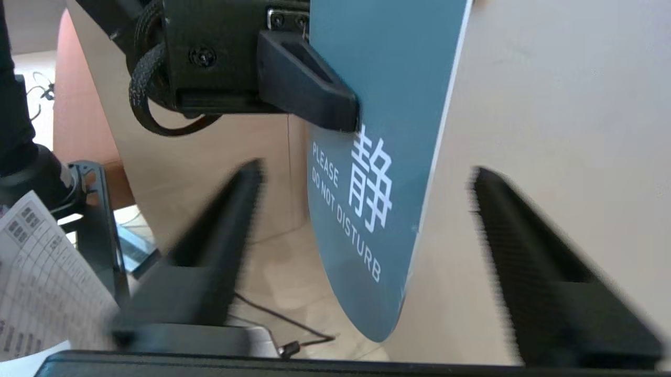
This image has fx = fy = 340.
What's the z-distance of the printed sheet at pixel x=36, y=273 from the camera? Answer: 26.1 cm
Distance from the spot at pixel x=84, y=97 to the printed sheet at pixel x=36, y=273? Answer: 79.9 cm
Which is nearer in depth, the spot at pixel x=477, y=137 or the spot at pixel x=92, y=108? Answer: The spot at pixel x=477, y=137
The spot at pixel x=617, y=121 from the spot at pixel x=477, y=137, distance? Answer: 13.6 cm
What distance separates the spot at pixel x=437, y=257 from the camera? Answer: 51.5 cm
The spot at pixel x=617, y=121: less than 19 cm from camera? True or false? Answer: False
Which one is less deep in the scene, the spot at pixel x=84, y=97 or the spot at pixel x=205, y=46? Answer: The spot at pixel x=205, y=46
